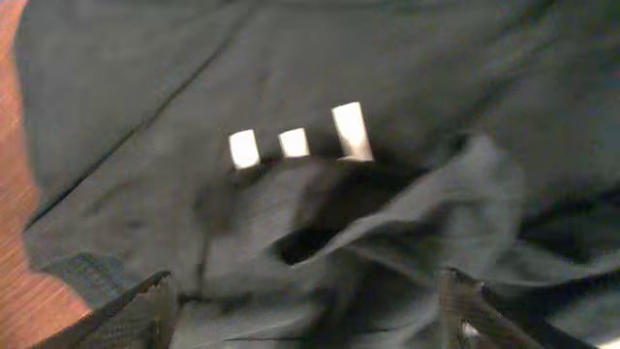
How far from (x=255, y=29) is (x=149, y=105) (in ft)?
0.29

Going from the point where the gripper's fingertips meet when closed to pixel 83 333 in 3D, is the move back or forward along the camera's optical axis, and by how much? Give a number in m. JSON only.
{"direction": "back", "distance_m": 0.036}

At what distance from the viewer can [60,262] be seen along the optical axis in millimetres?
225

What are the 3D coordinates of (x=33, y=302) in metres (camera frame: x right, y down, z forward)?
(-0.203, 0.093, 0.227)

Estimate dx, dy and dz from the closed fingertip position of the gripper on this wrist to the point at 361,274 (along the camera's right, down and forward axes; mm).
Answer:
(35, 33, 117)

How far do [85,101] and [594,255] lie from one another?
1.179ft

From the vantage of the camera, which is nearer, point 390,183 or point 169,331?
point 169,331

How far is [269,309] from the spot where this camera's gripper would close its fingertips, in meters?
0.14

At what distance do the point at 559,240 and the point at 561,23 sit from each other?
144 mm

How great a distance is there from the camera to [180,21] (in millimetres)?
211

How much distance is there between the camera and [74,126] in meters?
0.22

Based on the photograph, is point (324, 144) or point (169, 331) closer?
point (169, 331)

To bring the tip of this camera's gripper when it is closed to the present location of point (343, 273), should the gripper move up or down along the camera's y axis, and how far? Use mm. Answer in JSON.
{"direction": "down", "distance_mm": 33}

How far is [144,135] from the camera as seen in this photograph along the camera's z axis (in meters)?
0.22

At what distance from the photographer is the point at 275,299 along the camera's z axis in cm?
21.6

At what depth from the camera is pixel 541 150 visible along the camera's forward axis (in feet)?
0.70

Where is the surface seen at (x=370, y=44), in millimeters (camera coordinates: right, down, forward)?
(39, -87, 208)

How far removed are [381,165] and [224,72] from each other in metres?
0.12

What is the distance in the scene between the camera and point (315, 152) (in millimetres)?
213

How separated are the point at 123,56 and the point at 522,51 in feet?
0.88

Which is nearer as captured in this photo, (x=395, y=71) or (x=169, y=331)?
(x=169, y=331)

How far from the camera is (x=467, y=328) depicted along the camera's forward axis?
0.264 feet

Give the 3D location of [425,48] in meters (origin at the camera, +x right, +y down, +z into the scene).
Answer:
(0.075, -0.083, 0.207)

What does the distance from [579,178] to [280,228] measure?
20.6 centimetres

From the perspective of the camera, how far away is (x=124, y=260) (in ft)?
0.73
